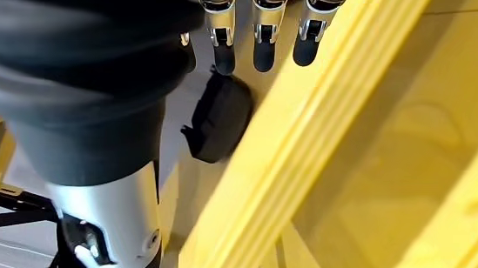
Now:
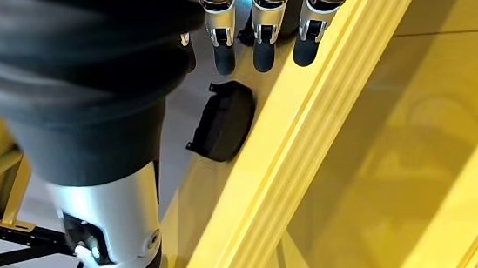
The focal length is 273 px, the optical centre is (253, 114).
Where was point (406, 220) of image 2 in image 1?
[414, 203]
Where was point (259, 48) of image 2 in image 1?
on the gripper
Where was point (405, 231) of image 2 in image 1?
[413, 215]
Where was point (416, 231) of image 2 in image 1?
[426, 214]
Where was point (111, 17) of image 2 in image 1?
on the gripper
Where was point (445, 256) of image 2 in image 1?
[456, 239]
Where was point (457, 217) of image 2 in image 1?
[471, 201]
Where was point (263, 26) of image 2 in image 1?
on the gripper
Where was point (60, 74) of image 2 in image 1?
on the gripper
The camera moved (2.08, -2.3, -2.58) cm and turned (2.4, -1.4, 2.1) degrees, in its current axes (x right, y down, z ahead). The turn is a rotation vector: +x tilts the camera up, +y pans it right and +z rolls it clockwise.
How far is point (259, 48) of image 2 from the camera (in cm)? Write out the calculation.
In image 1: it moves with the camera, so can't triangulate
Estimated depth ≈ 16.8 cm
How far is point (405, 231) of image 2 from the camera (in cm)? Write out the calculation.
In image 1: (413, 215)
Lens distortion: small
Without the rotation = (413, 215) rotated by (-2.4, 1.4, -2.1) degrees = (429, 224)
Parallax in x = 429 − 405 = 24 px
Pixels from centre = 429 − 253 = 176 px
Depth = (focal length × move right − pixels from centre × move ahead) ÷ parallax = (273 × 2.08 − 176 × (-2.58)) ÷ 24 = (567.84 − (-454.08)) ÷ 24 = 1021.92 ÷ 24 = 42.6 cm
